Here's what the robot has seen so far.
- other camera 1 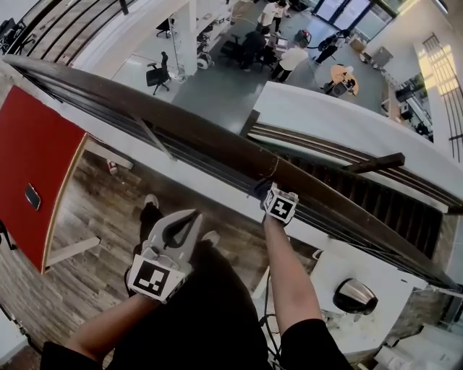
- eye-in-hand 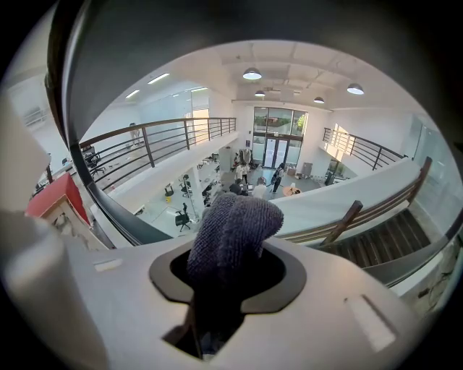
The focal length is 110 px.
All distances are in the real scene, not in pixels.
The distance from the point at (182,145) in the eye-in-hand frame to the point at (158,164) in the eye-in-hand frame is 0.90 metres.
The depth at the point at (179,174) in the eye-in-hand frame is 2.48 metres.
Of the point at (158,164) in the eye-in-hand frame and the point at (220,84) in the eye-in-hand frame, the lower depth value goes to the point at (158,164) in the eye-in-hand frame.
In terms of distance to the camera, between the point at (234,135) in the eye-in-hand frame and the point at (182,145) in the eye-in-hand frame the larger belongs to the point at (234,135) in the eye-in-hand frame.
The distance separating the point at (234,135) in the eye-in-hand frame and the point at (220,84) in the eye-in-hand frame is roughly 2.90 metres.
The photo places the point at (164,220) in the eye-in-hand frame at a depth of 4.39 metres.
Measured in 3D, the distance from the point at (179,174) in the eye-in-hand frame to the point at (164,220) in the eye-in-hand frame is 3.23 metres.
